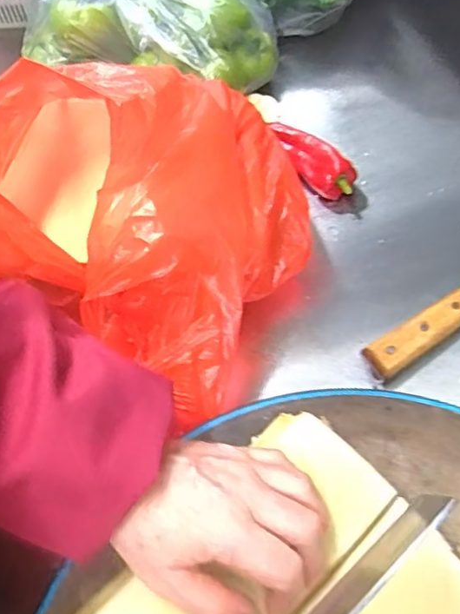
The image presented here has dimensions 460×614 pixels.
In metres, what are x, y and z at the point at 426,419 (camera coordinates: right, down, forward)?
(0.131, 0.074, 0.393)

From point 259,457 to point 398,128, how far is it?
1.457ft

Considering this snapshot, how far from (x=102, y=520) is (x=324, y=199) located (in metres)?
0.379

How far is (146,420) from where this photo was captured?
303 mm

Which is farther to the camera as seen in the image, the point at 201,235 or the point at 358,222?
the point at 358,222

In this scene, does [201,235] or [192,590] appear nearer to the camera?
[192,590]

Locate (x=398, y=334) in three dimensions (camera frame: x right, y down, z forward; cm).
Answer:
(13.6, 2.2, 46.8)

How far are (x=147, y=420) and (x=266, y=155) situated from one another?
0.289 m

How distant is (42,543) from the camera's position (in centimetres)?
30.6

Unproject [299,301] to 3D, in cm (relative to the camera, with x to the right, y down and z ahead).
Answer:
(6.2, -0.5, 51.4)

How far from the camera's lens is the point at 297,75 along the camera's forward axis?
2.300 feet

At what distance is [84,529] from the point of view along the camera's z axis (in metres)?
0.297

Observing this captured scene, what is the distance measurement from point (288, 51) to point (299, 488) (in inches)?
23.11

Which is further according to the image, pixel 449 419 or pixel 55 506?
pixel 449 419

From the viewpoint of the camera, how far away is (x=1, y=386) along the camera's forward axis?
11.17 inches

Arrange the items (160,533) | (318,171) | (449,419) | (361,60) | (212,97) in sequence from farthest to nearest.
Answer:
(361,60) → (318,171) → (212,97) → (449,419) → (160,533)

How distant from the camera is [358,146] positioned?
607mm

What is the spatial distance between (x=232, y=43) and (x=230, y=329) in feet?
1.171

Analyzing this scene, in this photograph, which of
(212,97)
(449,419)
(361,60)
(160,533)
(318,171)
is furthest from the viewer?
(361,60)

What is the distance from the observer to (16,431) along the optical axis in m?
0.282

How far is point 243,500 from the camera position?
0.974ft

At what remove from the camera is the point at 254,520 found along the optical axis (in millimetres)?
295

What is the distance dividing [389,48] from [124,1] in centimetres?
34.8
